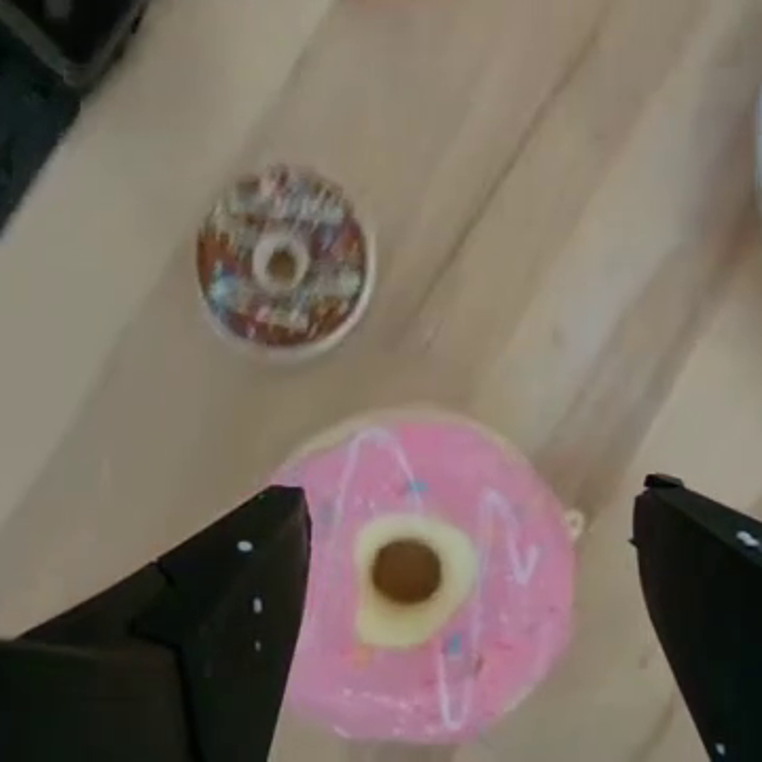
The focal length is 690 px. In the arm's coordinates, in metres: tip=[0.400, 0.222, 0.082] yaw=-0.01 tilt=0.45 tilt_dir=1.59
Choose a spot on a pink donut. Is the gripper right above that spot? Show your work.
Pink donut: at (413, 572)
Spot straight below the gripper: (453, 484)
Error right in the image ≈ -0.010 m
Error up in the image ≈ -0.023 m
Image right, in the arm's axes = (cos(yaw), sin(yaw)) = (cos(-0.01), sin(-0.01)) = (1.000, -0.010)
Image up, in the arm's axes = (-sin(yaw), cos(yaw)) = (0.010, 1.000)
Move = error right × image right + error up × image up = -0.010 × (1.000, -0.010) + (-0.023) × (0.010, 1.000) = (-0.010, -0.023) m
Target = tip + move = (0.400, 0.222) + (-0.010, -0.023) = (0.390, 0.199) m
Length of the move = √((-0.010)² + (-0.023)²) = 0.025 m
Lined up (within 0.02 m)? 0.025 ≥ 0.02, so no
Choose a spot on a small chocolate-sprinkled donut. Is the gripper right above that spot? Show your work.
Small chocolate-sprinkled donut: at (280, 259)
Spot straight below the gripper: (453, 484)
Error right in the image ≈ -0.044 m
Error up in the image ≈ 0.056 m
Image right, in the arm's axes = (cos(yaw), sin(yaw)) = (cos(-0.01), sin(-0.01)) = (1.000, -0.010)
Image up, in the arm's axes = (-sin(yaw), cos(yaw)) = (0.010, 1.000)
Move = error right × image right + error up × image up = -0.044 × (1.000, -0.010) + 0.056 × (0.010, 1.000) = (-0.043, 0.056) m
Target = tip + move = (0.400, 0.222) + (-0.043, 0.056) = (0.357, 0.278) m
Length of the move = √((-0.043)² + 0.056²) = 0.071 m
Lined up (within 0.02 m)? 0.071 ≥ 0.02, so no
